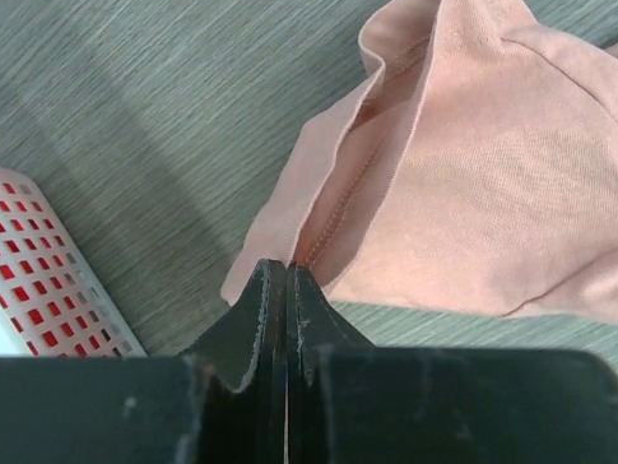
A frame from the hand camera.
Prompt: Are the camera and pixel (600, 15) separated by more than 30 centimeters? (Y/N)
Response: N

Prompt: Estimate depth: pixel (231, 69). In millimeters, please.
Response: 238 millimeters

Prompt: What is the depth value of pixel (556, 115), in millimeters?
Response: 187 millimeters

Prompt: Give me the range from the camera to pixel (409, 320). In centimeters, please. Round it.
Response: 24 centimeters

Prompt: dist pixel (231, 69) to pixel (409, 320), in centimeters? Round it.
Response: 15 centimeters

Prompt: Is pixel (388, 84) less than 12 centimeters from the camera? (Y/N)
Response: N

